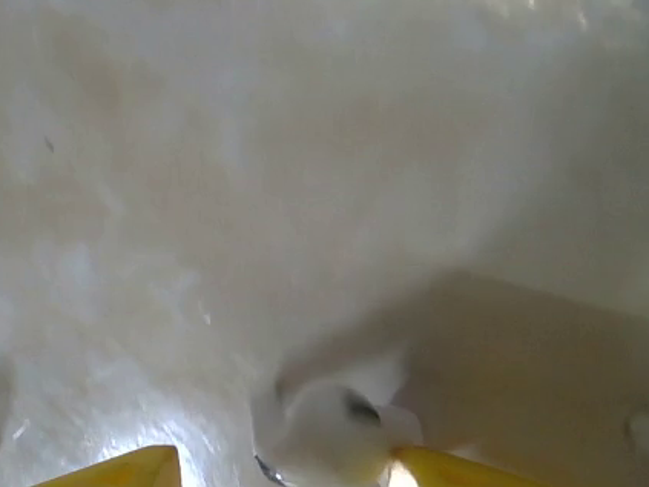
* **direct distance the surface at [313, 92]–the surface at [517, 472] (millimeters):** 61
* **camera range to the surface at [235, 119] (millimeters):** 92
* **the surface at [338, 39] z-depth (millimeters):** 79
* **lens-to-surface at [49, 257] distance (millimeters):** 132
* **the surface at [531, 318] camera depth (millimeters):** 79
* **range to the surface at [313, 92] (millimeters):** 84
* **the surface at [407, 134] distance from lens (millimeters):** 79
